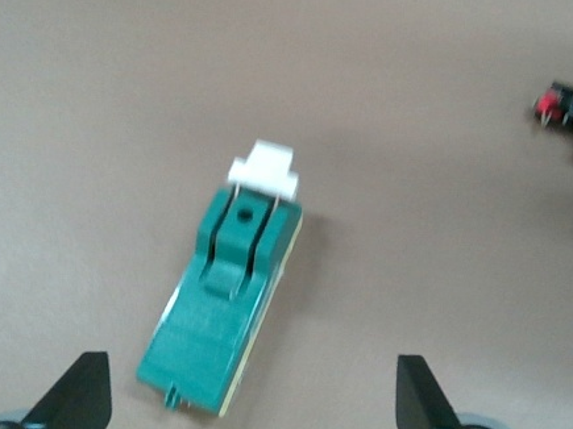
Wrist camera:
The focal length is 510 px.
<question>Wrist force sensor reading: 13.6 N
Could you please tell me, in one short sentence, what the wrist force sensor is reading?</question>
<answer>The wrist force sensor is reading 13.6 N.</answer>
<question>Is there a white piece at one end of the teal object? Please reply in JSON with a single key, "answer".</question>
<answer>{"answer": "yes"}</answer>
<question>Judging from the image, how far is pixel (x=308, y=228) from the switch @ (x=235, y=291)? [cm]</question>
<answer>The distance is about 7.4 centimetres.</answer>
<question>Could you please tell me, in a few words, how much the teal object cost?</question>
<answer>Can't tell from the photo.</answer>
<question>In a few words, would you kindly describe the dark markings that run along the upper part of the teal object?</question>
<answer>Two dark, parallel slots</answer>
